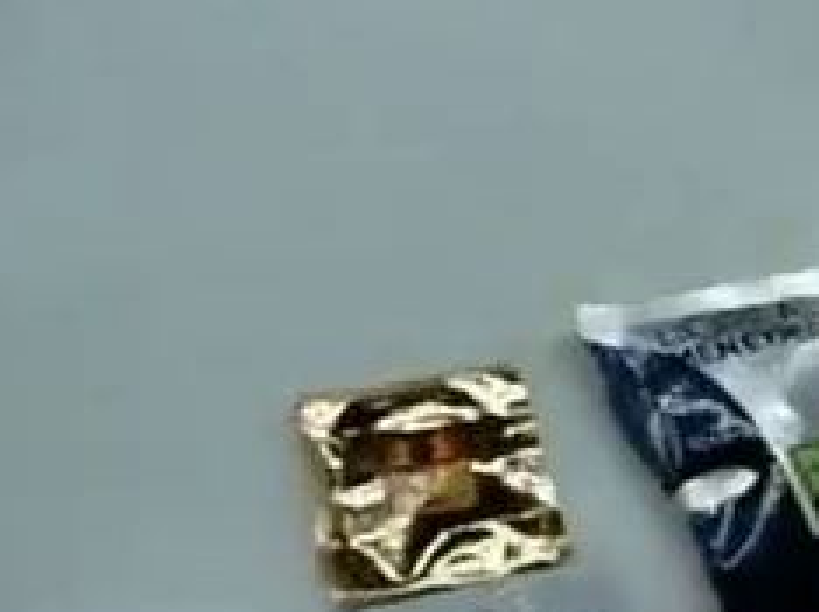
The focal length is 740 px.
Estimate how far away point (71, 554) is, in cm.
17.4
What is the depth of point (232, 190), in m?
0.26
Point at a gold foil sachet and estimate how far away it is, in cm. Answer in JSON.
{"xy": [439, 498], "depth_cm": 19.2}
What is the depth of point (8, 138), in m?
0.28
